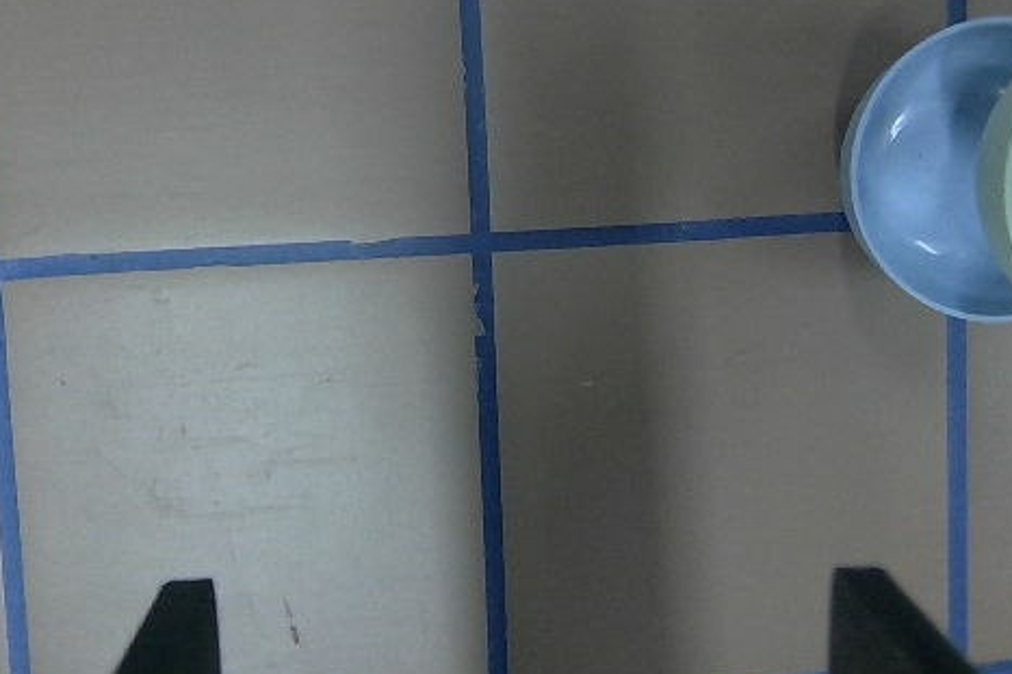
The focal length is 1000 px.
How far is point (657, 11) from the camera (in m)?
0.49
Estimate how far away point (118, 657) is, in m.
0.51
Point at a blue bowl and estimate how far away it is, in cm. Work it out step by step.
Position in the image: (917, 128)
Edges: (932, 307), (958, 24)
Span in the image = sqrt((958 - 932)^2 + (307 - 24)^2) = 284 px
Actual span ≈ 12.7 cm
Distance from the camera = focal length * actual span / span in the image = 1000 * 12.7 / 284 = 44.7 cm
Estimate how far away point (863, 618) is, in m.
0.13
